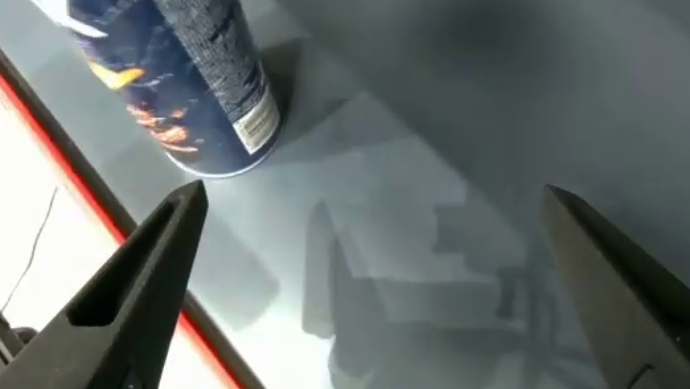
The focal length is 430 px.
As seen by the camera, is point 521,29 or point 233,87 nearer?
point 233,87

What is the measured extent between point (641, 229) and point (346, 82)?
17.8cm

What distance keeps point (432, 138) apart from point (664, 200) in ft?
0.415

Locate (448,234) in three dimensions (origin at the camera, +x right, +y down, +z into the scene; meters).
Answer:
(0.054, 0.021, 0.225)

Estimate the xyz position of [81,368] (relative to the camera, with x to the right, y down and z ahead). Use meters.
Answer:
(-0.042, 0.028, 0.067)

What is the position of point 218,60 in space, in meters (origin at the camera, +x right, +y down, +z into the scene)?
(-0.045, -0.048, 0.154)

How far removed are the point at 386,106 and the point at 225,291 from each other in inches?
5.31

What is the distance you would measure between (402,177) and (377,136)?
0.091 ft

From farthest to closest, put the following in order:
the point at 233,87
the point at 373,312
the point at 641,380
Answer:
the point at 373,312
the point at 233,87
the point at 641,380

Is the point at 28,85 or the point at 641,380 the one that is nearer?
the point at 641,380

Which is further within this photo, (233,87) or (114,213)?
(114,213)

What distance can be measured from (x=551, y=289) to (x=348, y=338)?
0.346 ft

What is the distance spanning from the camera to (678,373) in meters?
0.071

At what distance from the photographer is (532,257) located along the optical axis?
0.724ft

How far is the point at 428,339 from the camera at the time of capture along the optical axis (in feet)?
0.687

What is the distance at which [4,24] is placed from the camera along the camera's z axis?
268 millimetres

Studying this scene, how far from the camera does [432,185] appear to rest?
0.767 ft

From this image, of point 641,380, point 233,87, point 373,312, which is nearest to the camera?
point 641,380

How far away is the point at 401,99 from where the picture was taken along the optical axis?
9.83 inches

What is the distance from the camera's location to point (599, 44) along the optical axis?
9.95 inches

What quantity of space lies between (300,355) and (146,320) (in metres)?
0.138

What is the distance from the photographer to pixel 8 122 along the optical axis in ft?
0.863

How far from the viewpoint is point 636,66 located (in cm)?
24.8
